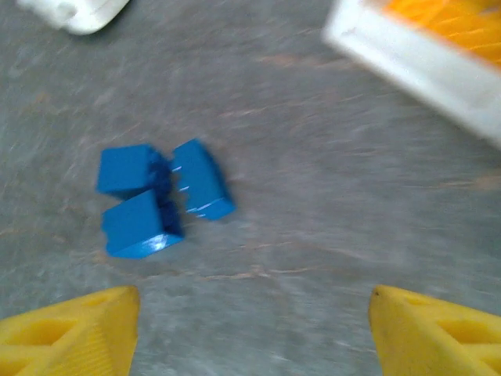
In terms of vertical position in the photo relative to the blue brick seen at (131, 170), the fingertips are further down.
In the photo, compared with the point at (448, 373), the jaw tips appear higher.
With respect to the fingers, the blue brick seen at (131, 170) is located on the left.
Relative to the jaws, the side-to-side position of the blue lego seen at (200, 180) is 3.4 cm left.
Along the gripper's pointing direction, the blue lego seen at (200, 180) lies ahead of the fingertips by 10.8 cm.
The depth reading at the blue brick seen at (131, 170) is 20.9 cm.
